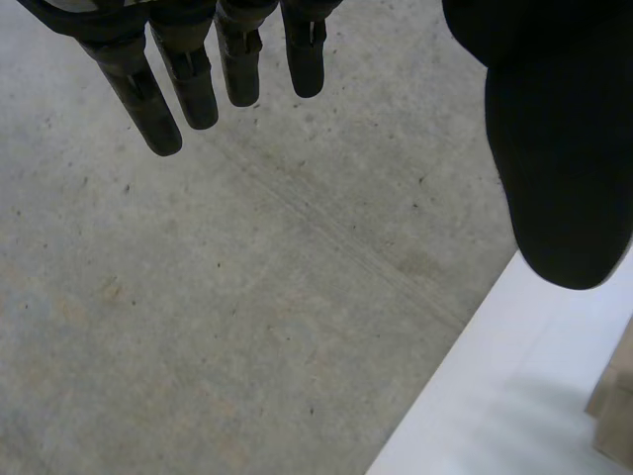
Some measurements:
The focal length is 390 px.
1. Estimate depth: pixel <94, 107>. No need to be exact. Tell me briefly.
The depth of pixel <94, 107> is 22in.
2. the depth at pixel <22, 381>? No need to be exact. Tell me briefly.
The z-distance from the camera to pixel <22, 381> is 20in.
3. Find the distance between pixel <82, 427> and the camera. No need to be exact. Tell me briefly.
The photo places pixel <82, 427> at a depth of 19in.
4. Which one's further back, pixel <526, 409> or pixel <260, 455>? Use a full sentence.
Between pixel <260, 455> and pixel <526, 409>, the one that lies farther from the camera is pixel <260, 455>.
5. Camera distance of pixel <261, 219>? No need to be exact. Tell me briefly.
In this image, the depth of pixel <261, 219> is roughly 21in.
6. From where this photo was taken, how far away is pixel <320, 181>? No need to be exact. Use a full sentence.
Relative to the camera, pixel <320, 181> sits at a depth of 22in.
